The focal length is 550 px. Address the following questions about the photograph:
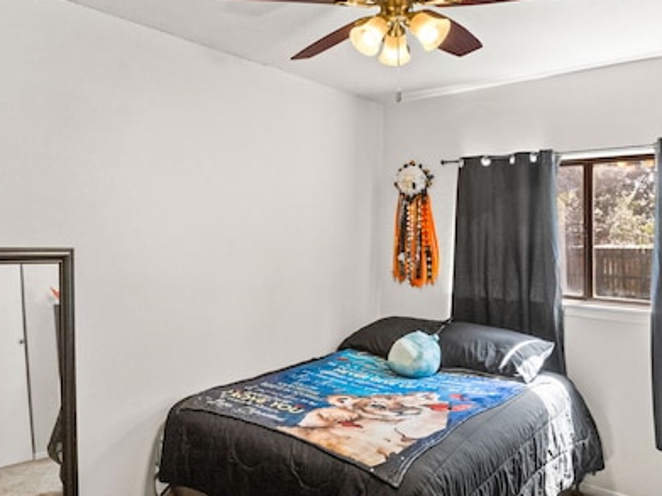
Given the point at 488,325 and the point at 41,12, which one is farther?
the point at 488,325

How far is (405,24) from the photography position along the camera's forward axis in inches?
80.0

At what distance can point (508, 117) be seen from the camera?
384 centimetres

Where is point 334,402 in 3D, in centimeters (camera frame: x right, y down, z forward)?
(1, 76, 272)

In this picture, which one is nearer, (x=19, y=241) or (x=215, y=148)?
(x=19, y=241)

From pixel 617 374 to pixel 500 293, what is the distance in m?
0.78

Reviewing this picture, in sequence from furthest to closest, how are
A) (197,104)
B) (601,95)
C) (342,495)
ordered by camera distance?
(601,95)
(197,104)
(342,495)

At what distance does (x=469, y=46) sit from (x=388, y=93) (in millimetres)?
1844

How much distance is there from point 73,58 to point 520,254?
2.85 meters

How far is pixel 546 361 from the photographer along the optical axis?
3541mm

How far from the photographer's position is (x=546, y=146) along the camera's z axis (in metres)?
3.70

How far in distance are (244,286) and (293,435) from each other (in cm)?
121

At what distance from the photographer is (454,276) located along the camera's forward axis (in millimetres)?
3968

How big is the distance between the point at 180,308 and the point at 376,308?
1.90 meters

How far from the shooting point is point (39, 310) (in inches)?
89.1

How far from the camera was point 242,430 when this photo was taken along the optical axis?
238cm

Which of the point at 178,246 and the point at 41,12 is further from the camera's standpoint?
the point at 178,246

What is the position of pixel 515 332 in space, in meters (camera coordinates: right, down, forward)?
(1.12, 0.53, 3.59)

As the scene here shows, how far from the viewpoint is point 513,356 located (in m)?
3.28

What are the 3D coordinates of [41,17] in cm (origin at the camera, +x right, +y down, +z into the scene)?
(-127, -101, 227)

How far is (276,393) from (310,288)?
110 cm

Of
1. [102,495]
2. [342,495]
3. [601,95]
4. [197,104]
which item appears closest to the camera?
[342,495]

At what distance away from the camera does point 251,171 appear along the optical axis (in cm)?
333
